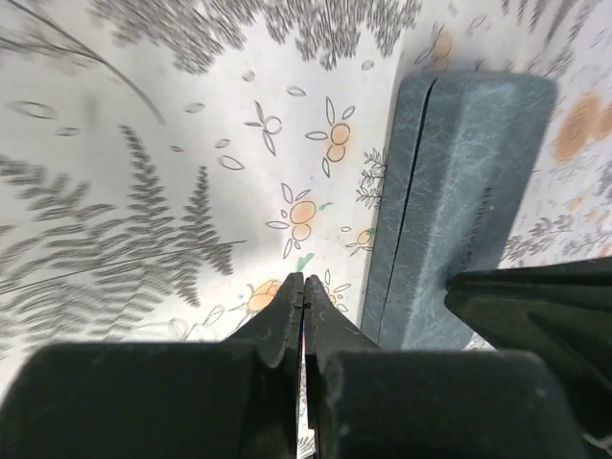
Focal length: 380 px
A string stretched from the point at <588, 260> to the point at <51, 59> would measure 207 millimeters.
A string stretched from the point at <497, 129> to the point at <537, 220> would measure 170 millimeters.
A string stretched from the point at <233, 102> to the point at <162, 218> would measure 48 millimeters.
